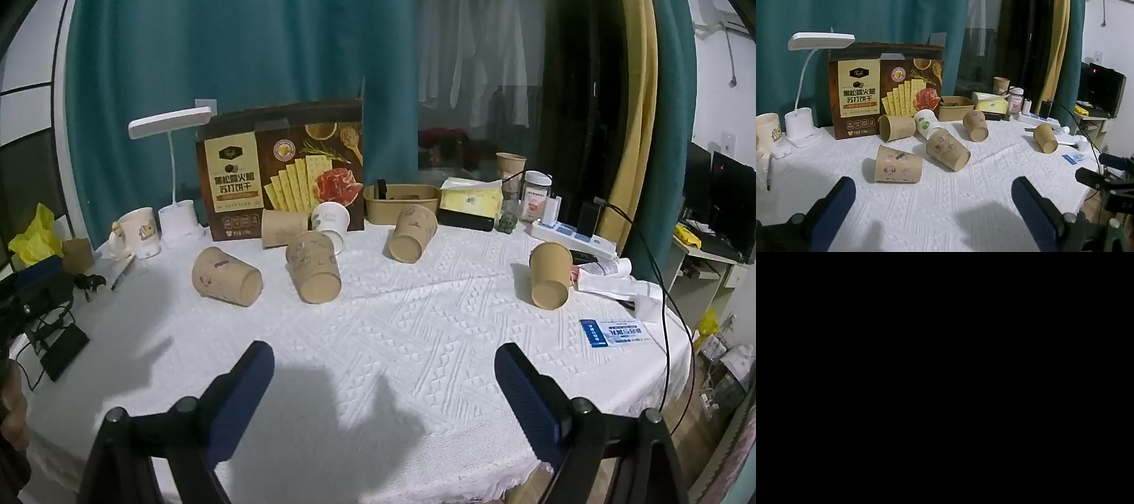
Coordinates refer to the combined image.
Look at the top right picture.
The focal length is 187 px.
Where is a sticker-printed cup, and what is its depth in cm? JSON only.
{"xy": [898, 169], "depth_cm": 32.4}
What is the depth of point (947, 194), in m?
0.337
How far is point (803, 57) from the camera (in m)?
0.422
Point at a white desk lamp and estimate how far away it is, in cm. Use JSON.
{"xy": [801, 127], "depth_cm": 42.4}
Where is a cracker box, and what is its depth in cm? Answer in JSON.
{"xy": [886, 90], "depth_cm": 48.9}
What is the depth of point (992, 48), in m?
1.343
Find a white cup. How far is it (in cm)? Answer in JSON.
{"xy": [926, 123], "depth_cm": 50.6}
